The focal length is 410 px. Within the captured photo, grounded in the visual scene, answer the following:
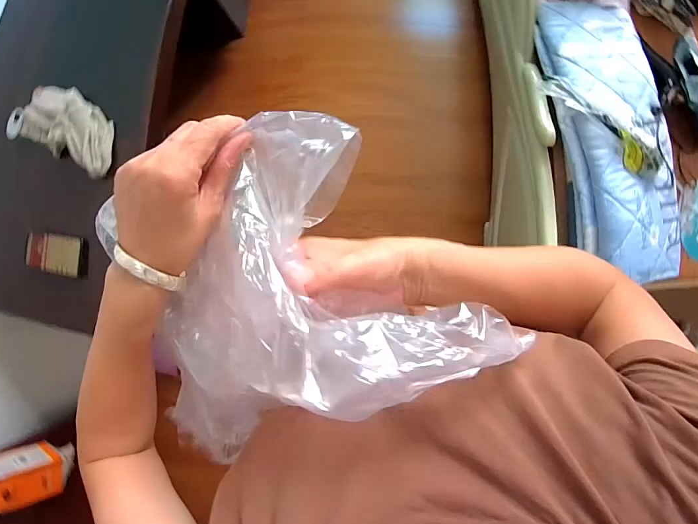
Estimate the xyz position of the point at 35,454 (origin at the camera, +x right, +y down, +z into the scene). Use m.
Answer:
(-0.872, 0.569, 0.786)

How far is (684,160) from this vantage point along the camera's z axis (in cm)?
82.4

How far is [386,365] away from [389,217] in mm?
1135

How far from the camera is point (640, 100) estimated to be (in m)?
0.692

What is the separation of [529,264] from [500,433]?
15.5cm

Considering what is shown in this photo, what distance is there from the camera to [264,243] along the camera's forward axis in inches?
9.34

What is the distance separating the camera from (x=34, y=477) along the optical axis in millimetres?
740

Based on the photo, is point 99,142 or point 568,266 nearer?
point 568,266

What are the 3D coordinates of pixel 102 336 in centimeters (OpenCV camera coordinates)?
(-18.9, 6.1, 26.6)

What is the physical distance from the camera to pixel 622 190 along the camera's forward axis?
2.247ft

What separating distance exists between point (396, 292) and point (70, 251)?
2.206ft

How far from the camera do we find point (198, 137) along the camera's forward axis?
0.240 m

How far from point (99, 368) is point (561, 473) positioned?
324mm

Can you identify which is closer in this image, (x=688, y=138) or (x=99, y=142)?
(x=99, y=142)

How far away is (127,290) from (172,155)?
4.01 inches

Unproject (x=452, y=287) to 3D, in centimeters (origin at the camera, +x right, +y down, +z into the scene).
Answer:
(8.3, 2.1, 31.8)

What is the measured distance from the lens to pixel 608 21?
72.3cm

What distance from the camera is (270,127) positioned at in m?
0.266

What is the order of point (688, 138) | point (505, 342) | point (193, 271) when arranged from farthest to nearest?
point (688, 138) > point (193, 271) > point (505, 342)

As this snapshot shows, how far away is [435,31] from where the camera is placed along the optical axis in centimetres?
166.4

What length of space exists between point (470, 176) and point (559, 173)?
0.509m

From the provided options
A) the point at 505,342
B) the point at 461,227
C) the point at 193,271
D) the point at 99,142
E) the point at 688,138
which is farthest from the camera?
the point at 461,227

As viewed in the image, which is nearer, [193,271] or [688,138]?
[193,271]
